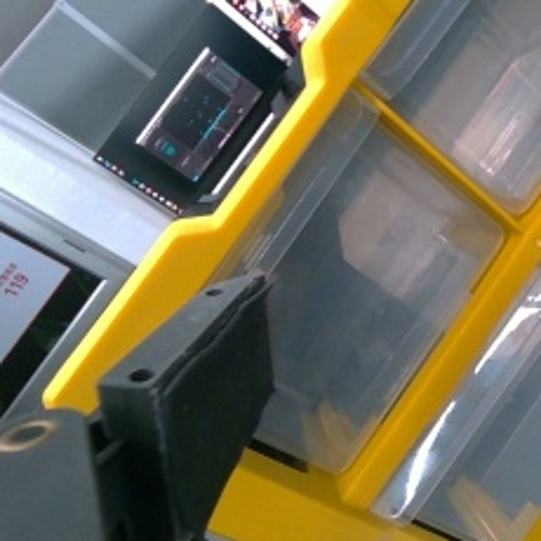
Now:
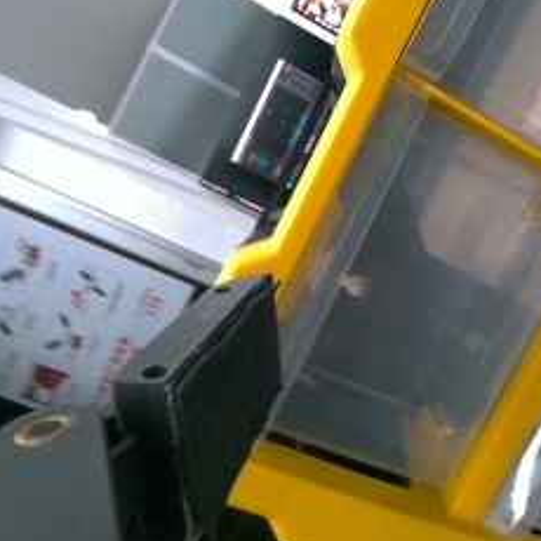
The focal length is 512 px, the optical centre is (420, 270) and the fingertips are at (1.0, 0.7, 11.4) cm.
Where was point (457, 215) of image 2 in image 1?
[377, 227]
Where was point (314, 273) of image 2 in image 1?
[251, 253]
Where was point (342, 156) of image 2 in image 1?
[294, 151]
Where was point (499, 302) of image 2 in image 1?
[406, 315]
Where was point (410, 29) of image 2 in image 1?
[372, 49]
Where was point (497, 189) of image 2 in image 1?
[419, 207]
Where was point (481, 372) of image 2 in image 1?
[381, 378]
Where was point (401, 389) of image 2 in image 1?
[305, 384]
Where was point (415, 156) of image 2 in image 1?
[355, 163]
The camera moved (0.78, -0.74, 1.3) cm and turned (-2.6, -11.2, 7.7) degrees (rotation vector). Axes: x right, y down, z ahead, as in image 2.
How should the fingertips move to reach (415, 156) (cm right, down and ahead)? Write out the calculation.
Same point in image 1: (355, 163)
Lens distortion: small
With the camera's turn undone = (355, 163) rotated by (2.6, 11.2, -7.7) degrees = (440, 143)
Parallax in x = 440 - 415 = 25 px
Pixels from centre = 440 - 420 = 20 px
Depth = (focal length * move right - pixels from centre * move ahead) / parallax = (512 * 0.78 - 20 * 1.3) / 25 = (399.36 - 26) / 25 = 373.36 / 25 = 14.9 cm
Right of the camera = (x - centre x) * depth / focal length = (415 - 420) * 14.9 / 512 = -0.1 cm
Down from the camera = (y - centre y) * depth / focal length = (156 - 270) * 14.9 / 512 = -3.3 cm
Offset = (right, down, depth) - fingertips = (-0.1, -3.3, 14.9) - (1.0, 0.7, 11.4) = (-1.1, -4.0, 3.5) cm
Between the fingers? no
